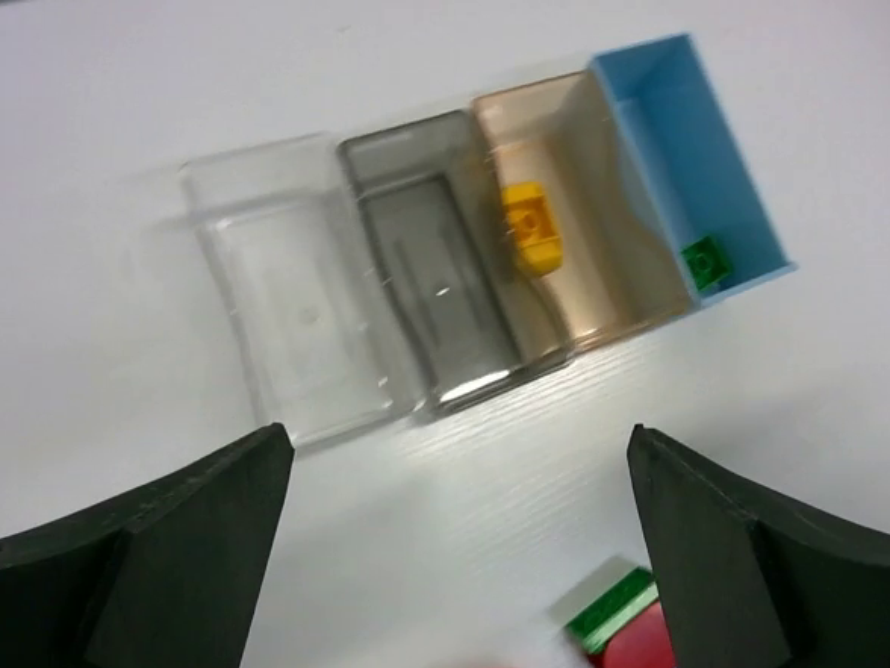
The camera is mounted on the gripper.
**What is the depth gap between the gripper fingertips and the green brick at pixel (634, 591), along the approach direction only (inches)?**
1.7

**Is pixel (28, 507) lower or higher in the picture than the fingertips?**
lower

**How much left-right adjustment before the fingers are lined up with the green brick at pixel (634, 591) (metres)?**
right: 0.099

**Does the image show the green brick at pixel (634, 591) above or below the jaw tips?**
below

